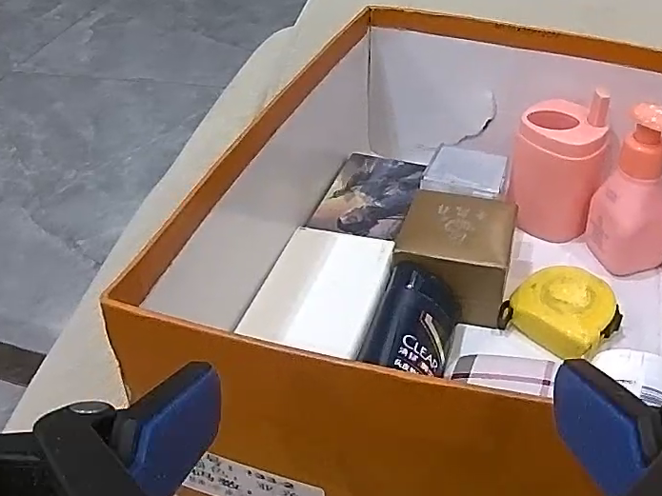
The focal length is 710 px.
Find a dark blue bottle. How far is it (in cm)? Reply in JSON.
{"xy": [412, 330], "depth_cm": 31.2}
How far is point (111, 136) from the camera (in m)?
1.322
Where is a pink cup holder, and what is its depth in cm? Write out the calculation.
Pixel: (560, 168)
Opposite edges: (546, 239), (568, 100)
Size in pixels = sqrt((568 - 546)**2 + (239 - 100)**2) = 141 px
Real size ~ 8.3 cm
Depth = focal length * real size / size in pixels = 710 * 8.3 / 141 = 41.8 cm
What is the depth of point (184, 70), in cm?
155.7
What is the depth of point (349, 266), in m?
0.354
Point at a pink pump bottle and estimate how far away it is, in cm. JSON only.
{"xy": [636, 202], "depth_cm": 37.1}
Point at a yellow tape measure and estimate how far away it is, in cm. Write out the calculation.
Pixel: (565, 299)
Opposite edges: (520, 284), (610, 335)
Size in pixels = sqrt((610 - 520)**2 + (335 - 284)**2) = 103 px
Real size ~ 5.3 cm
Depth = focal length * real size / size in pixels = 710 * 5.3 / 103 = 36.5 cm
